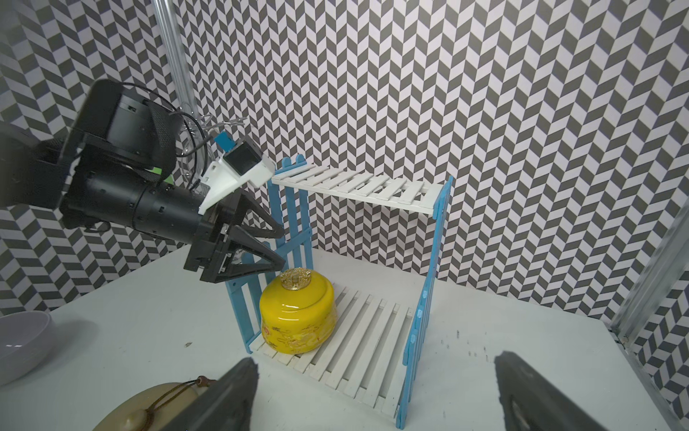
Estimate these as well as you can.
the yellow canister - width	13 cm
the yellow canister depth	38 cm
